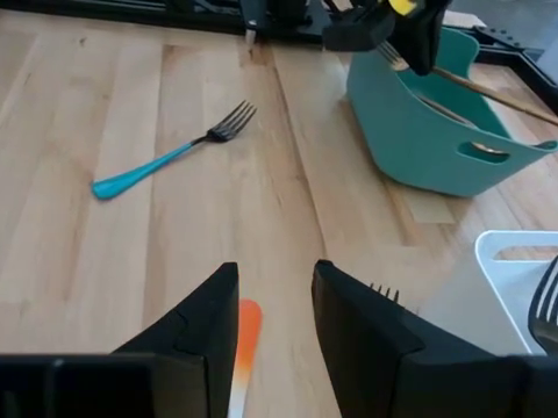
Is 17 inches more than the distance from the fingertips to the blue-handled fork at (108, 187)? Yes.
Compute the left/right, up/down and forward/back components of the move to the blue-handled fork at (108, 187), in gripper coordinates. Left: 4.7 inches; down: 1.3 inches; forward: 7.5 inches.
